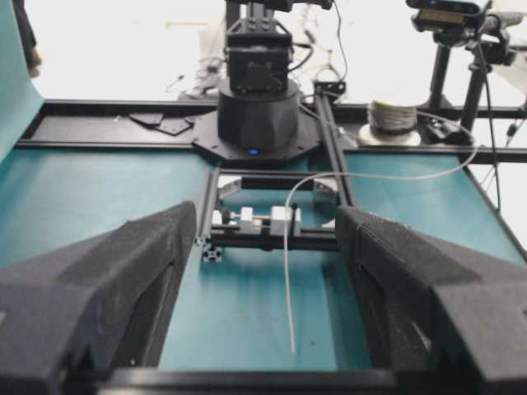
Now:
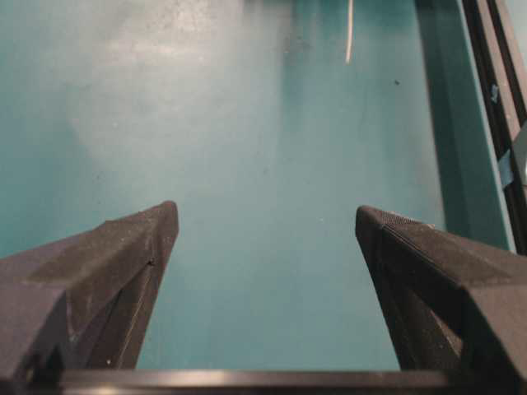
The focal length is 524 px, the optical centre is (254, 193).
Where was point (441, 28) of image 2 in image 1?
[342, 297]
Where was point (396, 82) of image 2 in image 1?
[311, 343]
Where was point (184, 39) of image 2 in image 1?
hidden
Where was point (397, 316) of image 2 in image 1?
on the gripper
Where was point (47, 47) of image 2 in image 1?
hidden
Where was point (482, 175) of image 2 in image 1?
out of view
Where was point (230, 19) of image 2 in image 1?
[191, 300]
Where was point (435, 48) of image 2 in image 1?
[338, 314]
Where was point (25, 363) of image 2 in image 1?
on the gripper
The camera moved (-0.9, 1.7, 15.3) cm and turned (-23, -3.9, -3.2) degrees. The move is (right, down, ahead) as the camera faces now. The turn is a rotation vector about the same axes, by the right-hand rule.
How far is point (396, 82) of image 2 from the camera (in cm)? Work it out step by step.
In image 1: (311, 343)
Lens distortion: small
Corrected for the turn = (311, 343) rotated by (23, 3.9, 3.2) degrees = (343, 133)
Parallax in x = 343 − 396 = -53 px
Pixels from centre = 343 − 254 = 89 px
Depth = (focal length × move right − pixels from centre × move ahead) ÷ parallax = (524 × (-0.9) − 89 × 15.3) ÷ (-53) = (-471.6 − 1361.7) ÷ (-53) = -1833.3 ÷ (-53) = 34.6 cm
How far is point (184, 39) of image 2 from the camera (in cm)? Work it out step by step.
In image 1: hidden, so can't triangulate
Depth ≈ 37.1 cm
